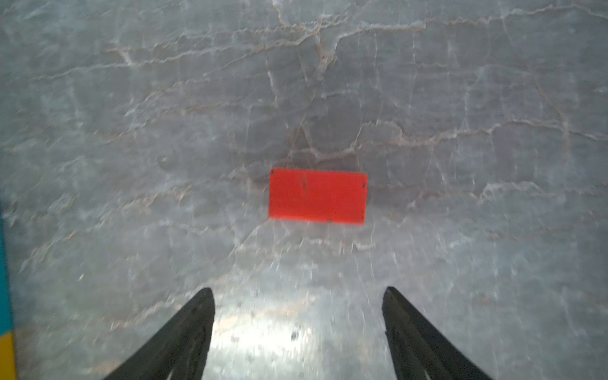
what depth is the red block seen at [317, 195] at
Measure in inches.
approx. 5.2 inches

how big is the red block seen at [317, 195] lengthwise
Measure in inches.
approx. 2.4 inches

